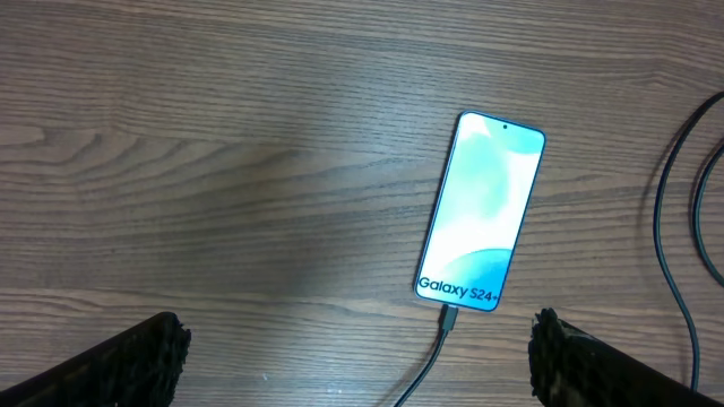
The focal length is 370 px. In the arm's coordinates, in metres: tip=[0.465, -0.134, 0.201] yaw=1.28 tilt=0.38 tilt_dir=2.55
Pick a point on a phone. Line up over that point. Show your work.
Phone: pixel (496, 150)
Where the gripper would land: (331, 221)
Error right in the picture ≈ 0.133 m
Error up in the picture ≈ 0.059 m
Picture right, in the arm's axes = (cos(yaw), sin(yaw)) = (cos(1.28), sin(1.28)) = (0.287, 0.958)
Picture up, in the arm's axes = (-sin(yaw), cos(yaw)) = (-0.958, 0.287)
Move = error right * picture right + error up * picture up = 0.133 * (0.287, 0.958) + 0.059 * (-0.958, 0.287) = (-0.018, 0.144) m
Target = tip + move = (0.465, -0.134) + (-0.018, 0.144) = (0.447, 0.010) m
Distance to move = sqrt((-0.018)^2 + 0.144^2) = 0.145 m
Lined up before the move (within 0.02 m)? 0.145 >= 0.02, so no
